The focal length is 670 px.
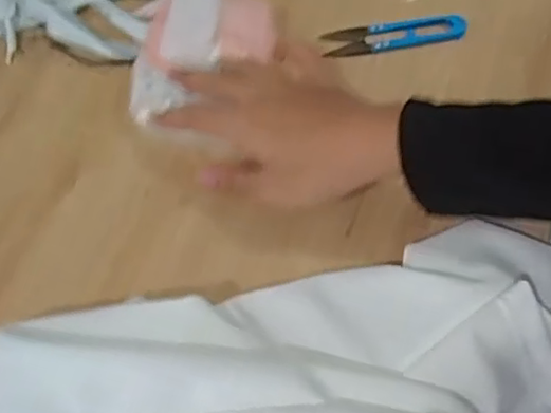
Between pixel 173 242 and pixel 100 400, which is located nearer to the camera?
pixel 100 400

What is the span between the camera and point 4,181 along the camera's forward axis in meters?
0.537

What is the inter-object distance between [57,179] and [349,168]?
245 millimetres

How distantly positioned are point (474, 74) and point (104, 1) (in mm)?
330

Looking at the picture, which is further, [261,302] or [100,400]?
[261,302]

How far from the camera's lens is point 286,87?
464 mm

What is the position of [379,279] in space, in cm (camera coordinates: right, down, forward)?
(6.8, 4.8, 44.6)

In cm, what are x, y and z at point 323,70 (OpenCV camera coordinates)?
(4.0, -11.4, 55.8)

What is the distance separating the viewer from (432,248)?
1.502 ft

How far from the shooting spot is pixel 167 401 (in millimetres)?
384

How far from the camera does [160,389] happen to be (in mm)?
387

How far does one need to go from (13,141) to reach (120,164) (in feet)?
0.315

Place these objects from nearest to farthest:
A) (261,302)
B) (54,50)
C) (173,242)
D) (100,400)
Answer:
(100,400), (261,302), (173,242), (54,50)

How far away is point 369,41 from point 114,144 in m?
0.229

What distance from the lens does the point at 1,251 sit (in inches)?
20.10

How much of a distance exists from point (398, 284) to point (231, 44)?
0.781 feet

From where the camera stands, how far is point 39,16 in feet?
1.977

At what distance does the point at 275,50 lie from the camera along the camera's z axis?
55.1 centimetres

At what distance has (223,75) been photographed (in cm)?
50.2

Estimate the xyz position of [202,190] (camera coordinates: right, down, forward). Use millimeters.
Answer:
(-55, -12, 511)

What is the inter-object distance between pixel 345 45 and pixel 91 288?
0.285m

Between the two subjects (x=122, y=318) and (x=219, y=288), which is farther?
(x=219, y=288)

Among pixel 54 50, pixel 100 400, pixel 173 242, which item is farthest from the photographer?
pixel 54 50
